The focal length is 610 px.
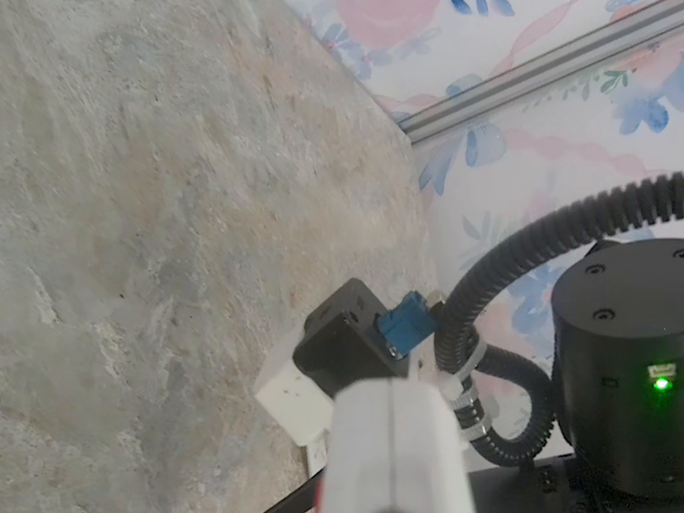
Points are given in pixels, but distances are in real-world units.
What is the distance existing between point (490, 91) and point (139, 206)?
2.071 feet

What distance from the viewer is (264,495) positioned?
0.374m

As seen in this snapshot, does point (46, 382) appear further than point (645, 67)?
No

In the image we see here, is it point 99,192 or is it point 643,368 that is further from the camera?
point 99,192

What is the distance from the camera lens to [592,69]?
838mm

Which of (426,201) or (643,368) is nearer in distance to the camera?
(643,368)

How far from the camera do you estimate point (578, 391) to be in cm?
18.6

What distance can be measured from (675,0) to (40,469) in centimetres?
83.9

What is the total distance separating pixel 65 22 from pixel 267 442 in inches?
9.91

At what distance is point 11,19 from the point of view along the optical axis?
0.327 m

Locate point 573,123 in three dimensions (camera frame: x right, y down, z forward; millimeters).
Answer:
(318, -164, 838)

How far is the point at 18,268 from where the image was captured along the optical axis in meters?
0.282

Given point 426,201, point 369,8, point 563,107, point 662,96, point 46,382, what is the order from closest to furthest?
point 46,382
point 369,8
point 662,96
point 563,107
point 426,201

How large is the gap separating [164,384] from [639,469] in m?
0.243

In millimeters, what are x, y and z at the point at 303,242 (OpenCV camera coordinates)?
(-31, -7, 520)

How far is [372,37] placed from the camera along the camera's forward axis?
0.760m

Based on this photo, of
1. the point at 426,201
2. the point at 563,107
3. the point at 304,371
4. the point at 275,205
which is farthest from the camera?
the point at 426,201

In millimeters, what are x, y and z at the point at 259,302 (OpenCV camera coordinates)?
(-57, 33, 435)

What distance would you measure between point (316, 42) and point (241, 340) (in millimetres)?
376

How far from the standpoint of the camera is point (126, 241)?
1.130ft

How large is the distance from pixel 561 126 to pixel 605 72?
0.083m

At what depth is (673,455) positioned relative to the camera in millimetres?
177

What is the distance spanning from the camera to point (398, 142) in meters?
0.831
